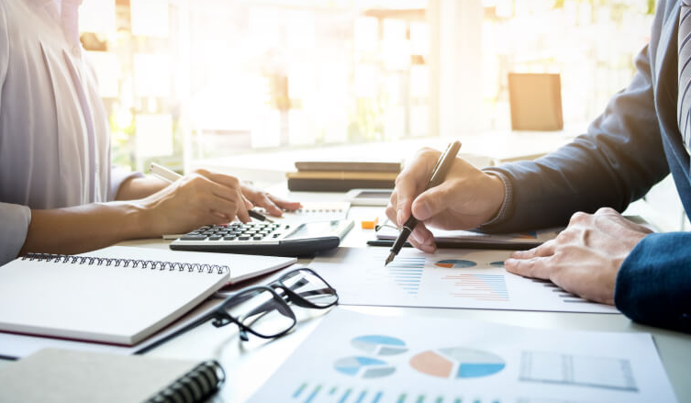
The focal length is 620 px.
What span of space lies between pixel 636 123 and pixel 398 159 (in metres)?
0.75

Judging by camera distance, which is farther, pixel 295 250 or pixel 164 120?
pixel 164 120

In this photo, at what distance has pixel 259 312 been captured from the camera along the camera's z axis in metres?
0.64

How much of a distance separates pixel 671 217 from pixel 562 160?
2.18 m

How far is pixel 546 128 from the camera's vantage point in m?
2.89

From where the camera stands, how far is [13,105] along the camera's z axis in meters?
1.14

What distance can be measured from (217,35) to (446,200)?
170cm

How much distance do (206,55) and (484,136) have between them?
129cm

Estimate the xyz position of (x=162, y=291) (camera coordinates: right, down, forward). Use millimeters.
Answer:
(-195, 96, 665)

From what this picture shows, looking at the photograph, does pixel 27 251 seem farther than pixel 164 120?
No

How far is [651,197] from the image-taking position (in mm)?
3349

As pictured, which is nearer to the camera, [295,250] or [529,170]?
[295,250]

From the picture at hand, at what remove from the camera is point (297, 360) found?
52 cm

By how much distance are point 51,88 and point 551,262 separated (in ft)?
3.32

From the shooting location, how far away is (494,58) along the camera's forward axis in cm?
309

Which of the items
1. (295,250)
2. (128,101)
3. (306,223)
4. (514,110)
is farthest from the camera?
(514,110)

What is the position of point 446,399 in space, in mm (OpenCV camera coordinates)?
(72, 142, 453)

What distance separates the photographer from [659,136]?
1.16 m

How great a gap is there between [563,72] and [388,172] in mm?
2146

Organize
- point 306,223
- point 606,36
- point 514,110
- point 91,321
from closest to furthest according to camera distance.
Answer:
1. point 91,321
2. point 306,223
3. point 514,110
4. point 606,36

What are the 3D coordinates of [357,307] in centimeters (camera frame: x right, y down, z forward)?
(1, 12, 68)

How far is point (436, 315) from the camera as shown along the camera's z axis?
0.65 meters

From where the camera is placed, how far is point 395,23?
280 cm
